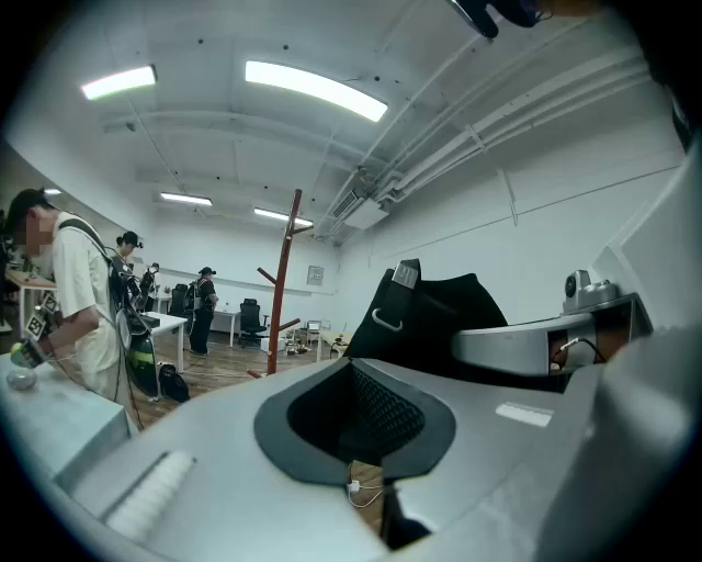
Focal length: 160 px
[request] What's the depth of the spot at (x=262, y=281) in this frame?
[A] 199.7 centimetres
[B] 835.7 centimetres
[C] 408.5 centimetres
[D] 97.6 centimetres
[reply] [C]
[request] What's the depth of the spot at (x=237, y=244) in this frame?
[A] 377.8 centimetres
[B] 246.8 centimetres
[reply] [A]
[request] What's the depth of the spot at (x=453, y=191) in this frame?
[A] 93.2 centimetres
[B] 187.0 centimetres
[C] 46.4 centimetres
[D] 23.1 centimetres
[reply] [B]
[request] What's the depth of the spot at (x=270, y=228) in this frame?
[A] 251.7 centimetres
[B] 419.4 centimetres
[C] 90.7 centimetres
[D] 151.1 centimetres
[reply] [B]
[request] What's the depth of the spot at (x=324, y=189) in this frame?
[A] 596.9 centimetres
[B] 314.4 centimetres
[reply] [B]
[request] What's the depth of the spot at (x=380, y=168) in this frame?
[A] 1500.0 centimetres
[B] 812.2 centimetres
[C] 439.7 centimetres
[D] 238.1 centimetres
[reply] [D]
